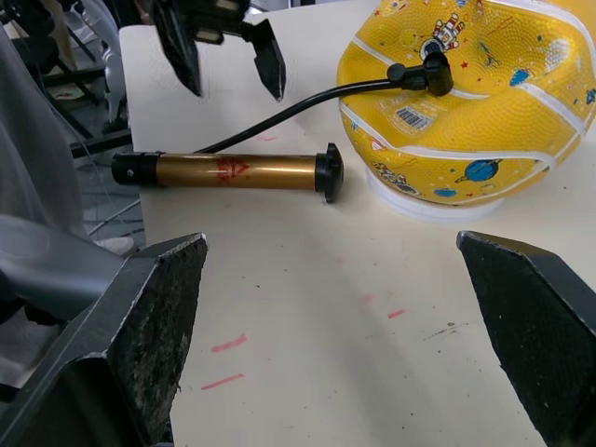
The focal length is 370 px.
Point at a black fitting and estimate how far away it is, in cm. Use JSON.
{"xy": [328, 163], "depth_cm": 28.4}
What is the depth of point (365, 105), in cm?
26.7
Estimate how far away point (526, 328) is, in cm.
7.4
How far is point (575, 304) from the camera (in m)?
0.063
